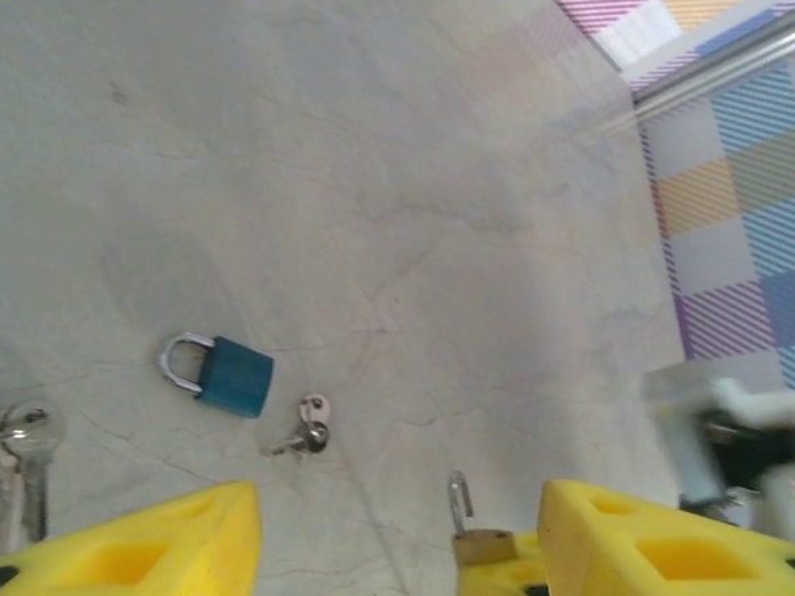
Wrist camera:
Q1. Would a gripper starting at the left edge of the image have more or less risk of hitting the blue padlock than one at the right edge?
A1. more

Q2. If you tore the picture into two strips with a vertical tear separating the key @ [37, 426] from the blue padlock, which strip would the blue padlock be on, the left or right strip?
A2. right

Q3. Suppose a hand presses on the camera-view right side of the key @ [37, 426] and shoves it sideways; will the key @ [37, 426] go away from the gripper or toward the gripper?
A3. away from the gripper

